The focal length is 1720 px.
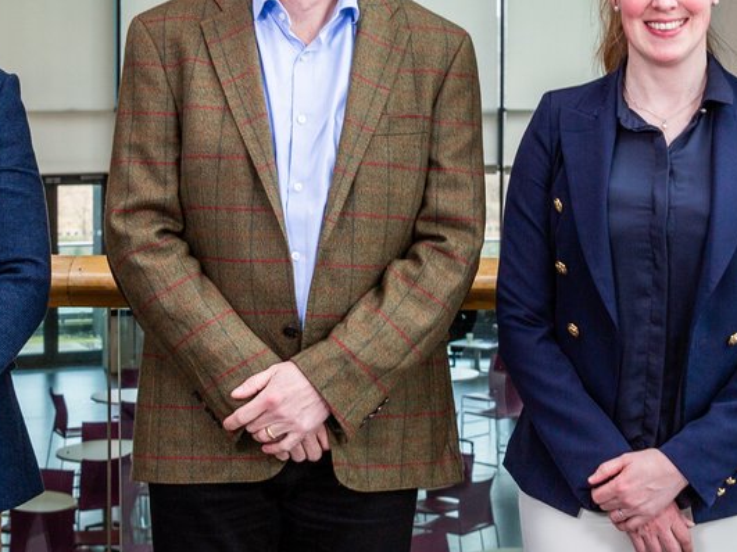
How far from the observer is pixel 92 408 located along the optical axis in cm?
364

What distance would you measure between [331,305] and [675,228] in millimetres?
563

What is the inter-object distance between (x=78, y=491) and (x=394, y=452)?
2.81ft

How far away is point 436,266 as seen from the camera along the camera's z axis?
2.75 metres

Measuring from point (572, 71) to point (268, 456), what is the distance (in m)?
18.1

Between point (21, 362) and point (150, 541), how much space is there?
0.41 m

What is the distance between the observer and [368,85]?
279 cm

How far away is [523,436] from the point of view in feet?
9.28

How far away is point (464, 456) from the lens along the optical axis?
3282 mm

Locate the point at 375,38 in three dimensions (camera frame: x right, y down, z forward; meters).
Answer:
(0.01, -0.39, 2.82)

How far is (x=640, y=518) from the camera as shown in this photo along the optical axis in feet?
8.68

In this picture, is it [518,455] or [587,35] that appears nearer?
[518,455]

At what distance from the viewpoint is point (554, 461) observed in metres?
2.75

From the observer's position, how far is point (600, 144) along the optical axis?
2.75m

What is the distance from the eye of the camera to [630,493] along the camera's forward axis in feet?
8.61

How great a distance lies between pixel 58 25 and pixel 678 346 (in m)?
17.6

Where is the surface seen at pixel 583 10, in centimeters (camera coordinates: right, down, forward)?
(259, -320, 2051)

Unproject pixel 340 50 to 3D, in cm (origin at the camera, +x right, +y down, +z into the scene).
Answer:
(-5, -38, 287)

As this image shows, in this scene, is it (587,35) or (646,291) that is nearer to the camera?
(646,291)

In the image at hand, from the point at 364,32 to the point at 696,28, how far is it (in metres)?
0.54
